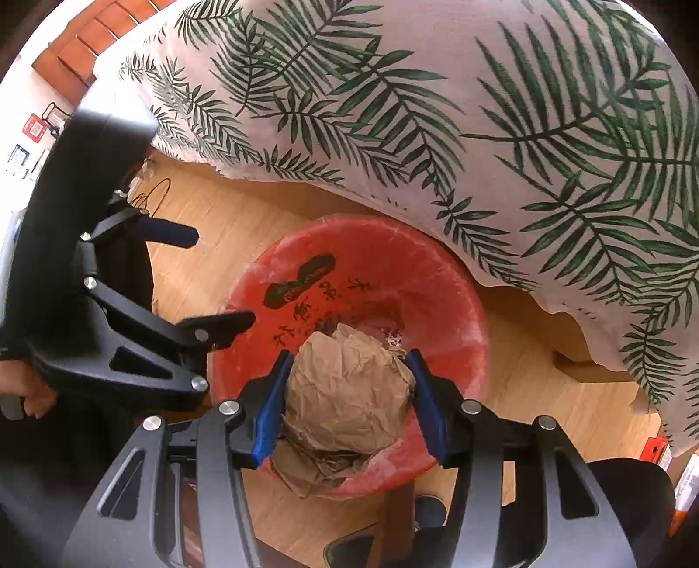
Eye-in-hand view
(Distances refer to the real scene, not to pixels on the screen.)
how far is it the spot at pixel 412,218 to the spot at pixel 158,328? 22.9 cm
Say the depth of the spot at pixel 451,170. 15.5 cm
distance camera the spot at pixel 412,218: 25.0 cm
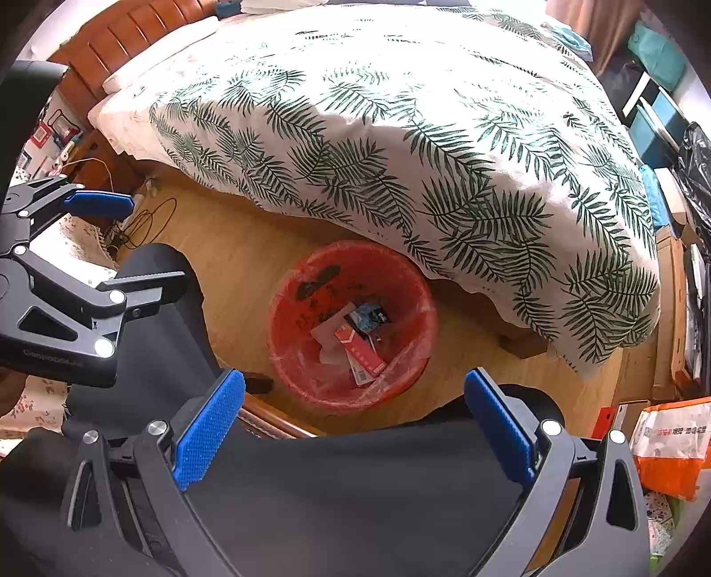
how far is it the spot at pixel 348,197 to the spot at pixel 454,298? 50.4 cm
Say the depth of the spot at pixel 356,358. 60.6 cm
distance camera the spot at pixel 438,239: 36.9 cm
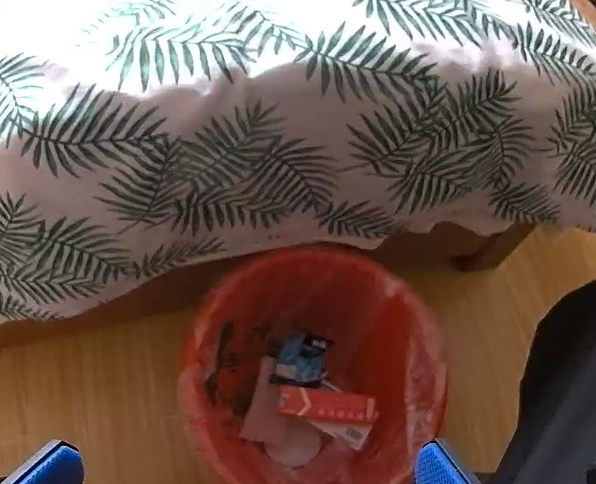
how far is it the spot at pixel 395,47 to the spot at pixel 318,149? 10.6 cm
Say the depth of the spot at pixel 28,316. 41.8 cm
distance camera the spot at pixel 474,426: 72.9 cm
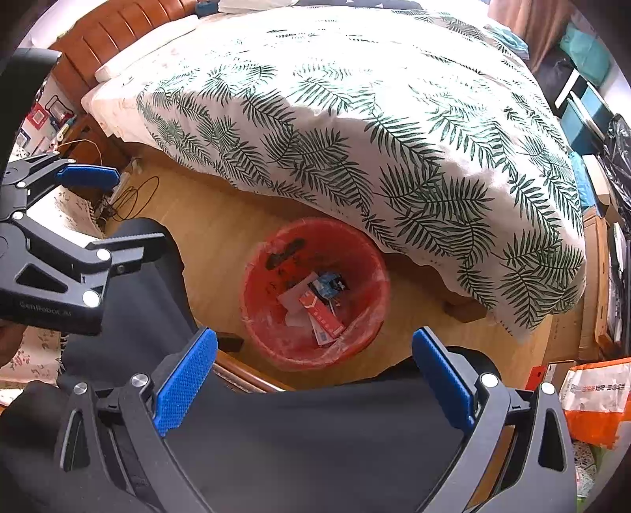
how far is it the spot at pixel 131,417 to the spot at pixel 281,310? 59.8 cm
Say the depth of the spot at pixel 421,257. 41.1 cm
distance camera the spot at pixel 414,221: 35.0 cm
